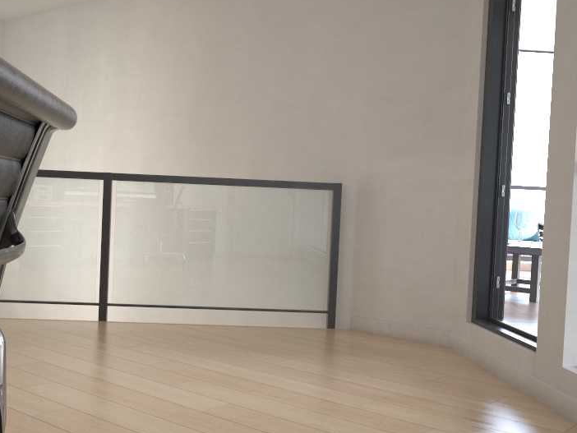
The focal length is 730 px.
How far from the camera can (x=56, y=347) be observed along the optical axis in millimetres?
3938

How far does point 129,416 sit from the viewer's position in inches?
110

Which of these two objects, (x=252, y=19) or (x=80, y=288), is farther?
(x=252, y=19)

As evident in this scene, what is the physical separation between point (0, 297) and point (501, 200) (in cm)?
326

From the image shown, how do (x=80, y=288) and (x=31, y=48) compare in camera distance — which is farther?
(x=31, y=48)

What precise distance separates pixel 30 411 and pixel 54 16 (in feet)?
17.9

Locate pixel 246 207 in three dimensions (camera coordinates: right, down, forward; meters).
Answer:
(-0.29, -0.06, 4.96)

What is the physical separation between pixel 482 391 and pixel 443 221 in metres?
1.38

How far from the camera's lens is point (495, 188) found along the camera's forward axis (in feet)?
14.1

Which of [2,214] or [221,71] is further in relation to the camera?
[221,71]

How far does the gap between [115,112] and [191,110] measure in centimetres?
100

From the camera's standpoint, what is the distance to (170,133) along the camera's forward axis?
244 inches

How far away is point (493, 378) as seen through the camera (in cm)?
380

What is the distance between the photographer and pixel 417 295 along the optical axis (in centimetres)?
475

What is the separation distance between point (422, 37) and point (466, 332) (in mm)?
1883

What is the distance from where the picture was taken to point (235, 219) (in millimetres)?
4956

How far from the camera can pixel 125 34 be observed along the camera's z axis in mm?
6591

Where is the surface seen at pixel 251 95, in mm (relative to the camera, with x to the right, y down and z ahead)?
(-284, -934, 5639)

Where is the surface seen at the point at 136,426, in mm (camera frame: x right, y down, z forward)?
(-567, 783, 2675)

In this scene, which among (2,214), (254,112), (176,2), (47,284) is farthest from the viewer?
(176,2)

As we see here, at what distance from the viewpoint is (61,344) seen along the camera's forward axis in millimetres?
4030

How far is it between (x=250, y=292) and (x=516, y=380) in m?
1.95

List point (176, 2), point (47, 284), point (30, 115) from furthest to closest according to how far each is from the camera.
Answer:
point (176, 2) → point (47, 284) → point (30, 115)
